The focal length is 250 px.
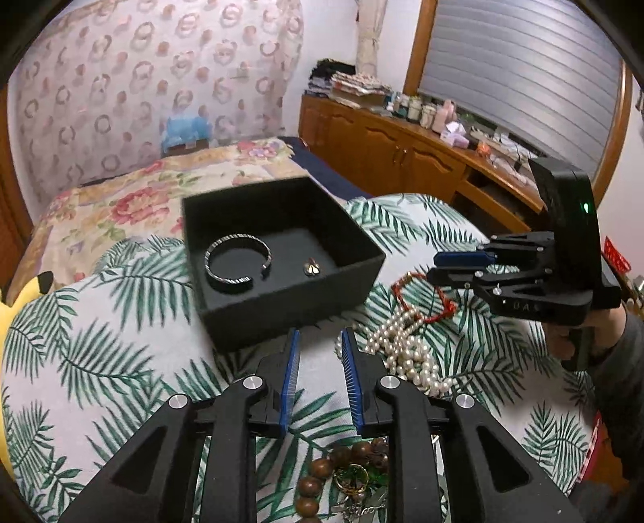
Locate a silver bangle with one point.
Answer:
(236, 262)

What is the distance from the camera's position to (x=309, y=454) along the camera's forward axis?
12.3 centimetres

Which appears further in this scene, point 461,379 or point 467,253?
point 467,253

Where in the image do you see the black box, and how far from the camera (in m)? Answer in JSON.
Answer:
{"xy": [282, 258], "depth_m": 0.232}

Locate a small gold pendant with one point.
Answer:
(312,268)

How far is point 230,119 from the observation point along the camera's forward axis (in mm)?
1540

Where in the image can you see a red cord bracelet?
[427,298]

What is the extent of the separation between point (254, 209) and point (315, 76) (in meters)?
2.071

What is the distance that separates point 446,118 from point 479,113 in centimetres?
31.4

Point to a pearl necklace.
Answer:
(407, 342)

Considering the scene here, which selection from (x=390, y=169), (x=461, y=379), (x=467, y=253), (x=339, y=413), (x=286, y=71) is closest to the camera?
(x=339, y=413)

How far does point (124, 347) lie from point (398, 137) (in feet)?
4.849

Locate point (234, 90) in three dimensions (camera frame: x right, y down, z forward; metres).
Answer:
(-0.653, -1.372, 1.393)

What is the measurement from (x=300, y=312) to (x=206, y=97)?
194.4cm

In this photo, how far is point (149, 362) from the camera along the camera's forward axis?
0.460 feet

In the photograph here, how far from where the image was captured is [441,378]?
6.58 inches

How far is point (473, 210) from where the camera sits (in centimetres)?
119.3

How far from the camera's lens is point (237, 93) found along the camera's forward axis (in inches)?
56.16

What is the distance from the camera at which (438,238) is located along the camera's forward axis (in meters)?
0.302

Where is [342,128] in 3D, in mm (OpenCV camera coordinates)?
(147, -1029, 1528)

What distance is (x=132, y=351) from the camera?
142mm

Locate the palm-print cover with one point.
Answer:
(101, 342)

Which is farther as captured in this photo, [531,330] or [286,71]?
[286,71]
